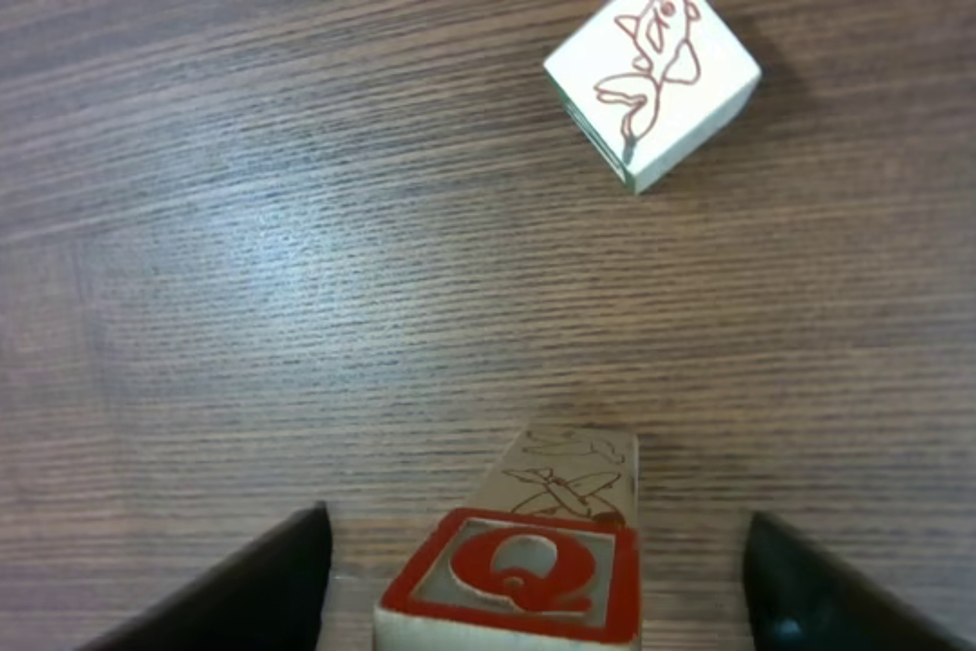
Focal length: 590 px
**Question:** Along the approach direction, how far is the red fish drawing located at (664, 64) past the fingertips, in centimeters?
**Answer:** Approx. 5.0 centimeters.

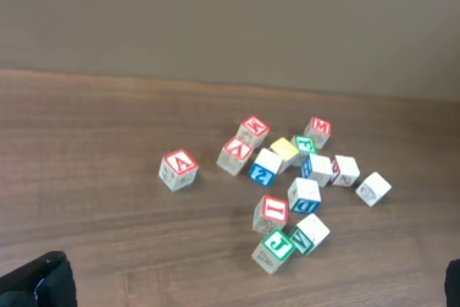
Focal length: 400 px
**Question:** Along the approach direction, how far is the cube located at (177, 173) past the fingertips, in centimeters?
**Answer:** Approx. 29.8 centimeters.

